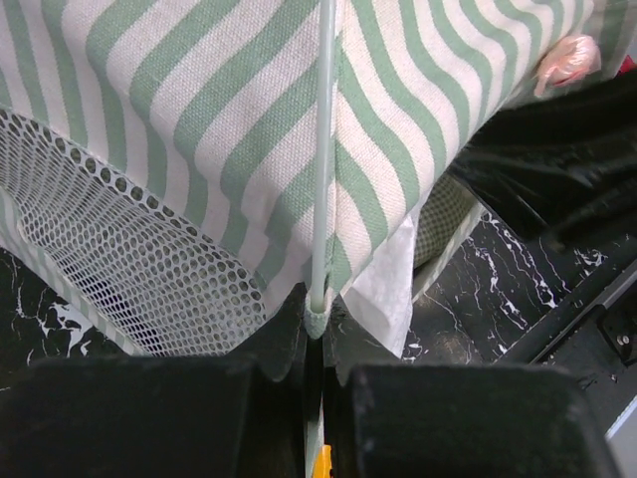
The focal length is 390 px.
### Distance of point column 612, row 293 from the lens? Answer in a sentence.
Point column 612, row 293 sits 56 cm from the camera.

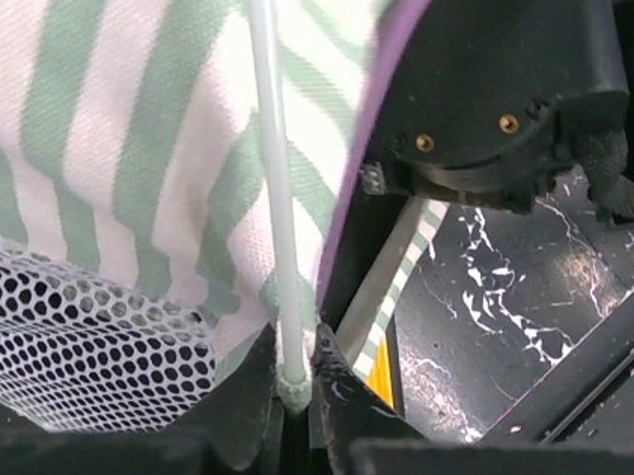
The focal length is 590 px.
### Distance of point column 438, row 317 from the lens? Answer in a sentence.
Point column 438, row 317 sits 42 cm from the camera.

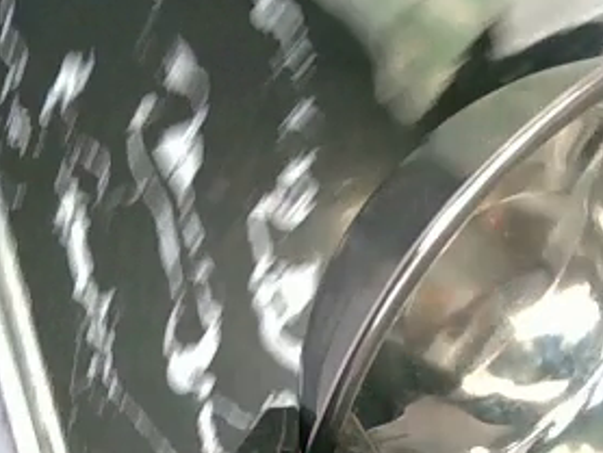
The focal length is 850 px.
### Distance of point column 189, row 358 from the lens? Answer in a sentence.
Point column 189, row 358 sits 31 cm from the camera.

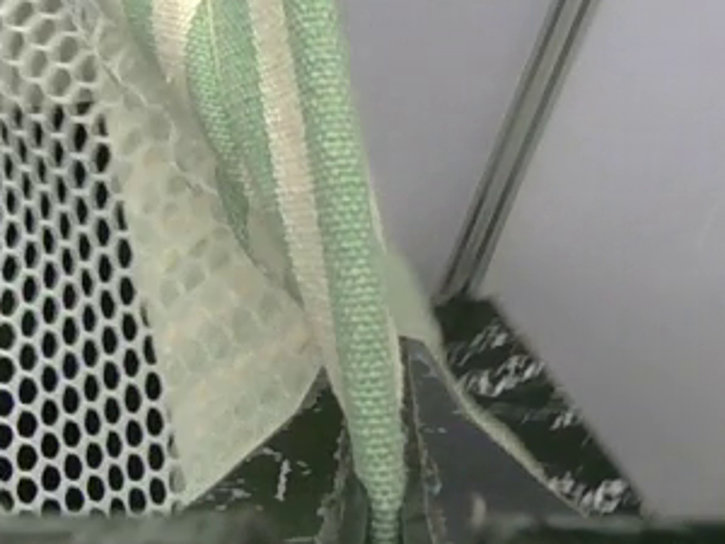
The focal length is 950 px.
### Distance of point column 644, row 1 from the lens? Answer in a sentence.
Point column 644, row 1 sits 81 cm from the camera.

